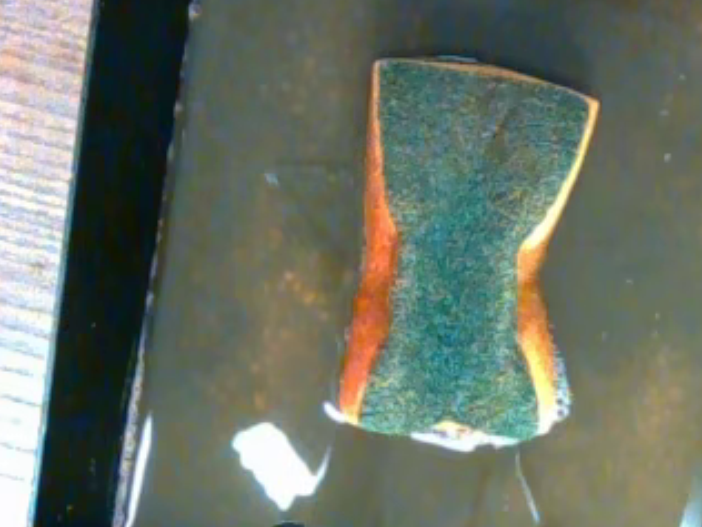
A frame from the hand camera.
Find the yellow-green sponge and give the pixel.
(x=458, y=252)

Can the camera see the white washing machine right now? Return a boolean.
false

